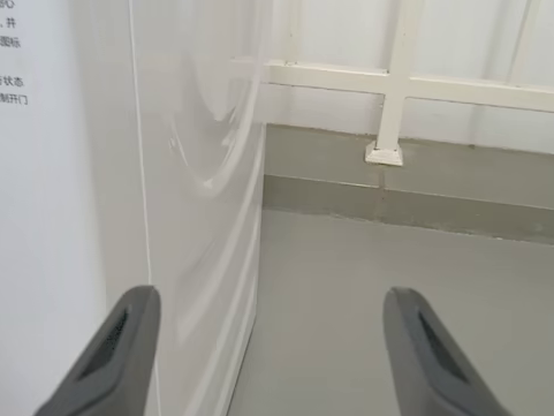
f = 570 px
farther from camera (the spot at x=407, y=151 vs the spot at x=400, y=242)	The spot at x=407, y=151.
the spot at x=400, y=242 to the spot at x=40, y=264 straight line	794 millimetres.
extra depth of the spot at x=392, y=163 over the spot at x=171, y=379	705 millimetres.
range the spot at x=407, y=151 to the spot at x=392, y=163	93 millimetres.
